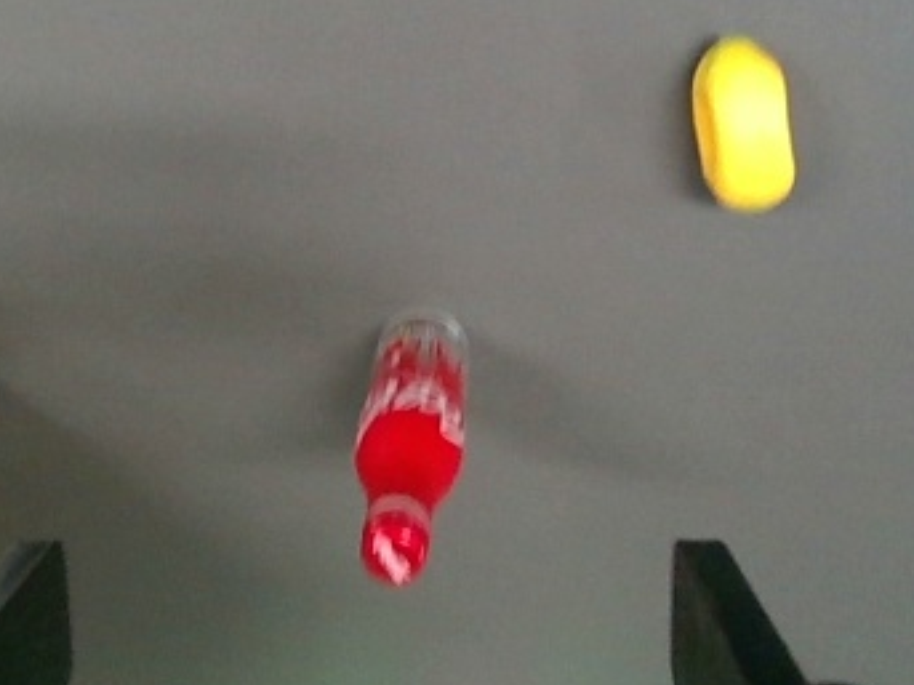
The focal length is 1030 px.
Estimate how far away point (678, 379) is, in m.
0.593
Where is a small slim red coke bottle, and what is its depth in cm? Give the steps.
Pixel: (414, 414)
Edge pixels: (357, 437), (462, 458)
Span in the image = sqrt((462 - 357)^2 + (458 - 437)^2) = 107 px
Physical span ≈ 5.1 cm
Distance from the camera = focal length * physical span / span in the image = 1030 * 5.1 / 107 = 49.1 cm
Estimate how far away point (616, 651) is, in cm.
65.9
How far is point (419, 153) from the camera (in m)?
0.555
